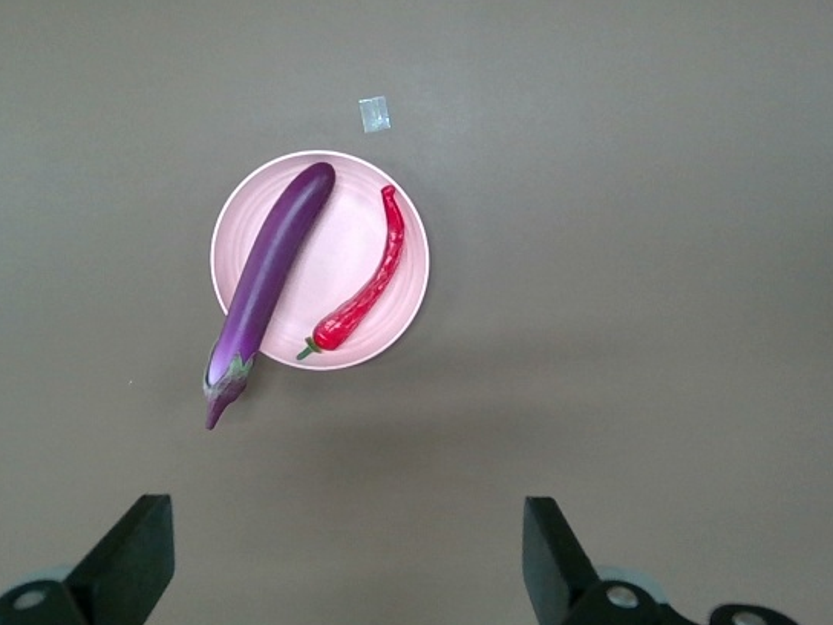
1. Before grasping the eggplant seen at 268,279, what lateral and vertical alignment move is needed?
I'd say 9.3 cm left and 3.6 cm up.
2. Along the gripper's pointing direction, how far is the fingertip plane from the eggplant seen at 268,279?
The eggplant seen at 268,279 is 35.4 cm ahead.
3. How far is the small pale scrap seen at 375,112 in front of your fingers, counting only the direction they point?
I'd say 39.6 cm.
4. From the wrist camera's point of view, how high or low is the small pale scrap seen at 375,112 relative to the gripper's aim?
That's 18.6 cm up, gripper frame.
